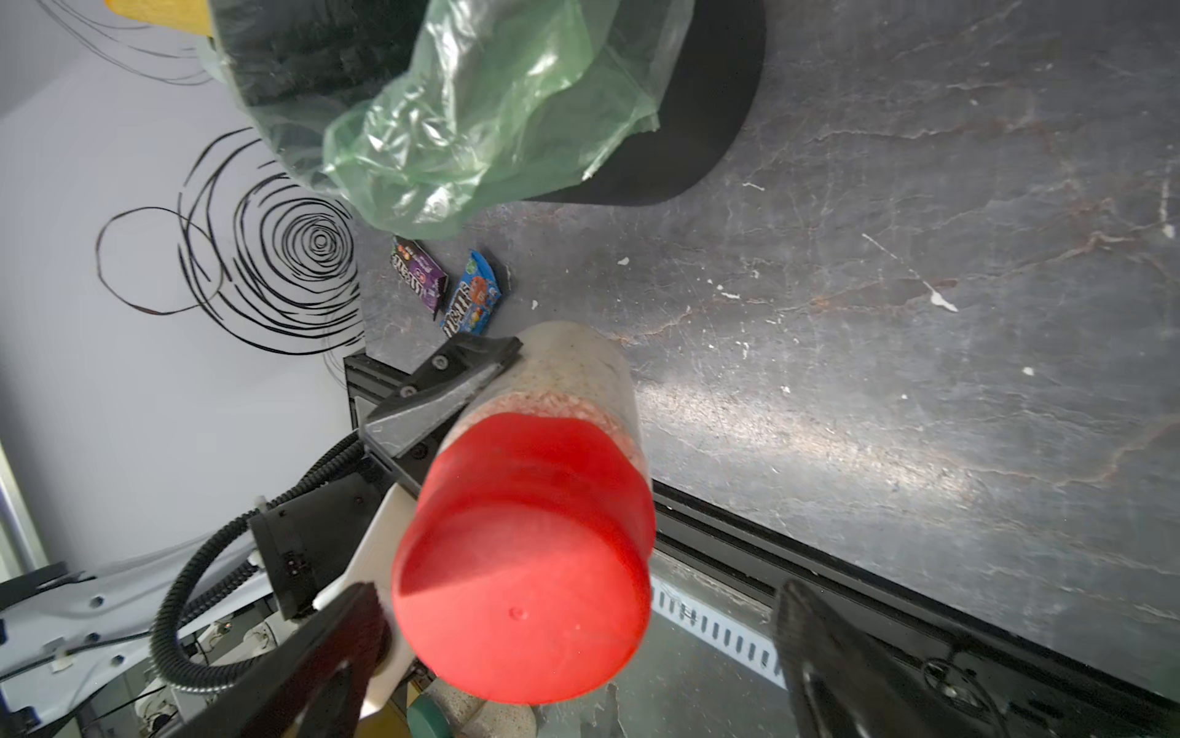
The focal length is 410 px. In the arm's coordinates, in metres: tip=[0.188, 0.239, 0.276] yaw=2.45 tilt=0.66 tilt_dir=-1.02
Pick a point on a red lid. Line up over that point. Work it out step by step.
Red lid: at (523, 574)
Spot straight below the gripper: (580, 603)
Offset right in the image ≈ -0.011 m
Offset up in the image ≈ 0.008 m
Image right, in the arm's axes = (cos(yaw), sin(yaw)) = (cos(2.45), sin(2.45)) = (-0.770, 0.638)
Image up, in the arm's axes = (-sin(yaw), cos(yaw)) = (-0.638, -0.770)
Move = offset right · image right + offset up · image up = -0.011 · (-0.770, 0.638) + 0.008 · (-0.638, -0.770) = (0.003, -0.013) m
Goal = tip + move = (0.188, 0.239) + (0.003, -0.013) = (0.191, 0.226) m
Distance to move = √(0.003² + (-0.013)²) = 0.013 m
Lined up before the move (within 0.02 m)? 0.013 < 0.02, so yes
